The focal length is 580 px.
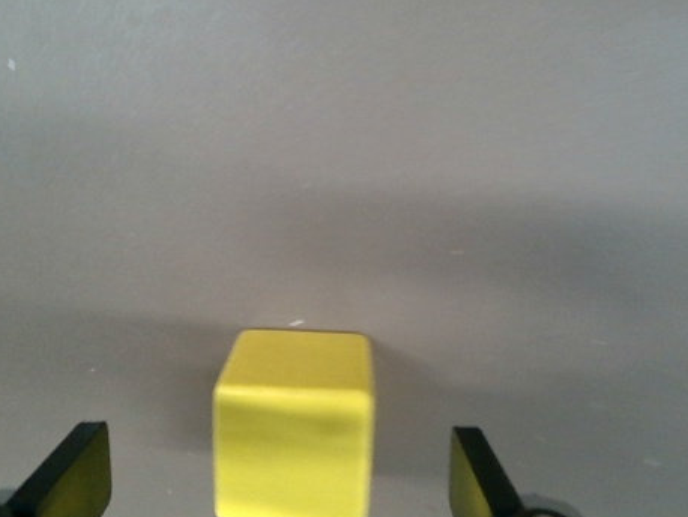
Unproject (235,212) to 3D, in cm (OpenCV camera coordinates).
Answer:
(-4.1, -1.7, 21.5)

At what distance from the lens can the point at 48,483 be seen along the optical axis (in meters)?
0.120

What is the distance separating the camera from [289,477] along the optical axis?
0.187m

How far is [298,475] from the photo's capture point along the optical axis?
187 millimetres

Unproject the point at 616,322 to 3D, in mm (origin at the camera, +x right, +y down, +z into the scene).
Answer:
(104, 24, 227)

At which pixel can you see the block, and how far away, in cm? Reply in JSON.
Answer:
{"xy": [296, 426], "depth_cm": 18.3}

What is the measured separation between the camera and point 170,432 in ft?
0.785

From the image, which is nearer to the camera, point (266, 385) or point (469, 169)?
point (266, 385)

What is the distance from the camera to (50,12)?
0.195 metres

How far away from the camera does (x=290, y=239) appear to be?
21.8cm

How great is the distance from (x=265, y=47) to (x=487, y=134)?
0.278 feet

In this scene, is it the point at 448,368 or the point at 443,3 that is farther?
the point at 448,368

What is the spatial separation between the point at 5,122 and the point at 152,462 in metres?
0.147

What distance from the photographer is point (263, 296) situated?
22.4cm

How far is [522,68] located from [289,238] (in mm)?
103

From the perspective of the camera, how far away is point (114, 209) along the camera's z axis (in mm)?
214

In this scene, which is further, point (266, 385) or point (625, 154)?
point (625, 154)

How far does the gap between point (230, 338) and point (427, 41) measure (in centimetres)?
13.3
